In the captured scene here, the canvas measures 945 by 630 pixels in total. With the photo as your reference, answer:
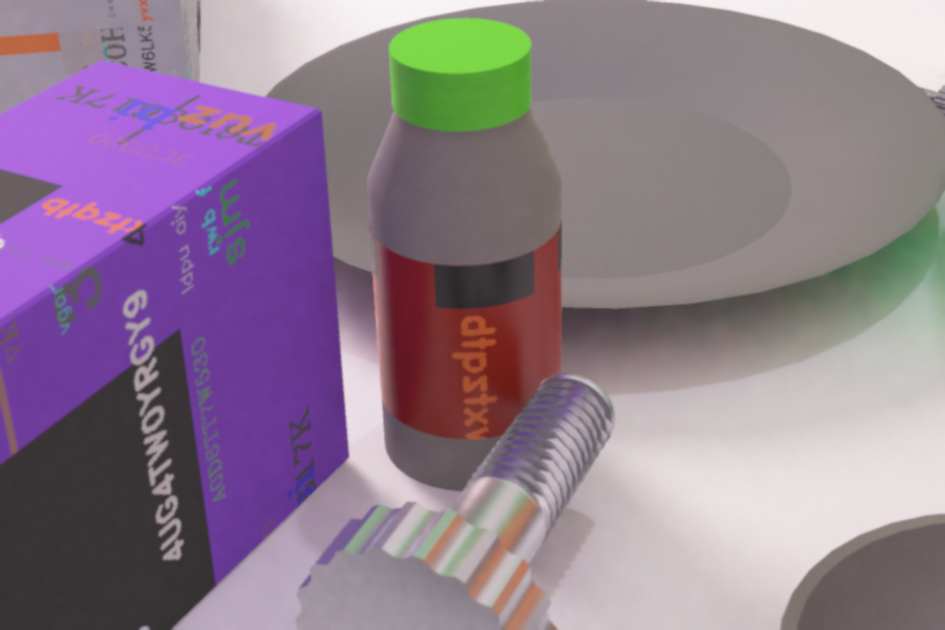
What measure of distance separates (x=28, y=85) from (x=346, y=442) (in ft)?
0.662

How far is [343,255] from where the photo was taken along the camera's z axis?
1.441ft

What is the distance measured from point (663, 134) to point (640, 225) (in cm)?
6.2

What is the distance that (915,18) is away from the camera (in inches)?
24.69

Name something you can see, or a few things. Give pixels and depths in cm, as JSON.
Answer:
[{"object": "plate", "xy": [673, 146], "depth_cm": 53.0}]

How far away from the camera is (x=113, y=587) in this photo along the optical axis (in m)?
0.327

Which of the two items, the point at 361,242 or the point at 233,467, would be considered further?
the point at 361,242

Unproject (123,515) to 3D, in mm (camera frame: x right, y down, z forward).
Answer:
(-68, 39, 324)

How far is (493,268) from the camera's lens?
357 mm

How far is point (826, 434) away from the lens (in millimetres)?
403

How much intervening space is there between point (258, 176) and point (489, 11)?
0.874 ft

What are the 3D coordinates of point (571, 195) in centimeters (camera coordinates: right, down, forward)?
(3.0, -3.6, 50.4)

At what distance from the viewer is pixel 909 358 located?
1.411 feet

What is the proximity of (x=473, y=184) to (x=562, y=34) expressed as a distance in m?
0.245

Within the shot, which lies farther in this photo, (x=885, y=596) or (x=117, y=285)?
(x=885, y=596)

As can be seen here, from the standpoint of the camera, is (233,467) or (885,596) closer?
(885,596)

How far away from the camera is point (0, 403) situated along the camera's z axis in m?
0.285

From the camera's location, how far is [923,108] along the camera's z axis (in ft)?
1.667
